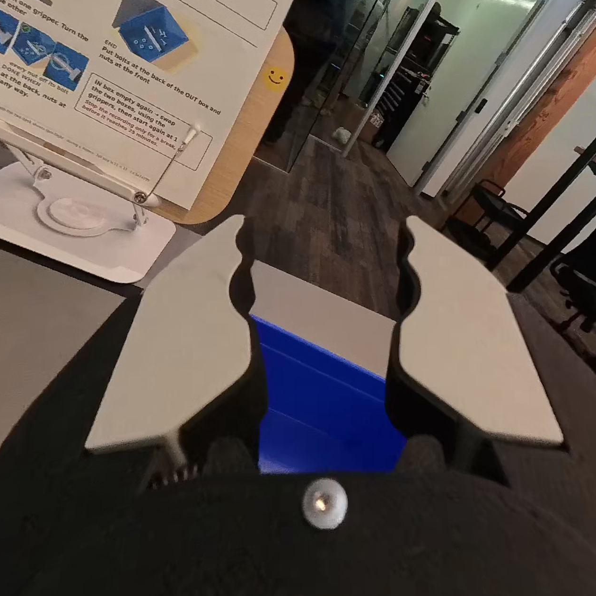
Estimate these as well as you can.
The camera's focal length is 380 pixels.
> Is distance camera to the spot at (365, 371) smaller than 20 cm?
No
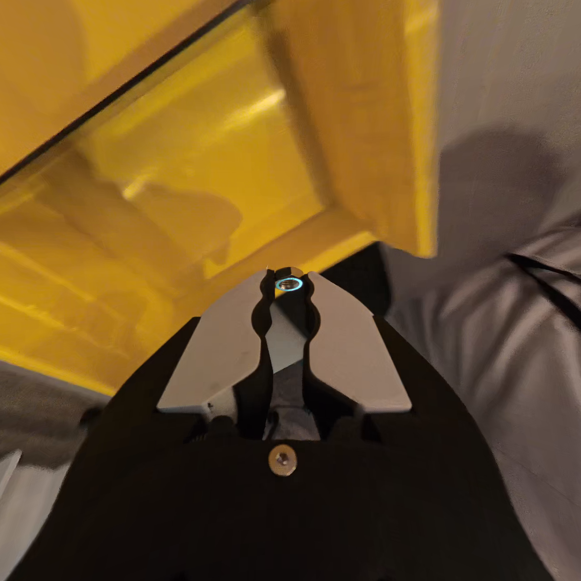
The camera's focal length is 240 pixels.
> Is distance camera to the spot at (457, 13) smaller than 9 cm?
No
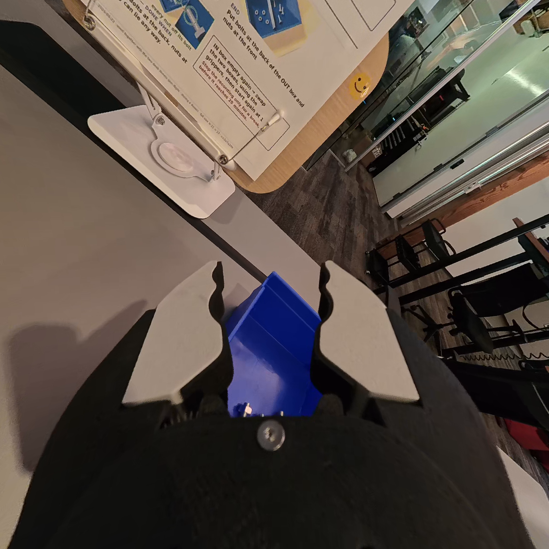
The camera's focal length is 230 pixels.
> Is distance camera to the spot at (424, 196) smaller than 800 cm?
Yes
